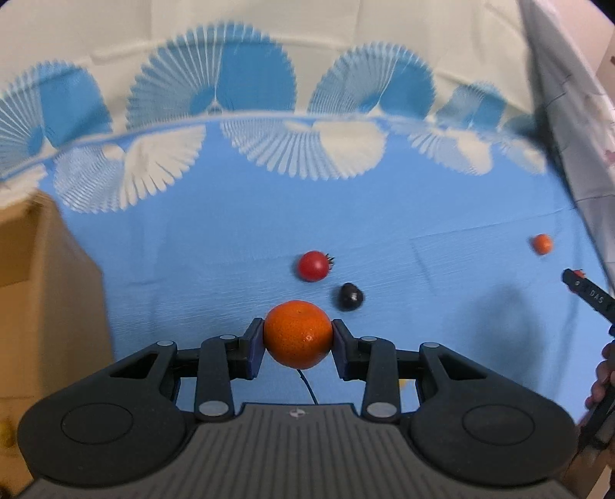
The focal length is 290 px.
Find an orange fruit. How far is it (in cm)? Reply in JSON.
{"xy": [298, 331], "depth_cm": 12.5}
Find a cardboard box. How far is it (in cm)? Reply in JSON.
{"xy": [69, 307], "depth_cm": 16.7}
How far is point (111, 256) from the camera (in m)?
0.278
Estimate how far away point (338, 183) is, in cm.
37.9
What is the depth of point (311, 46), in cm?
36.3
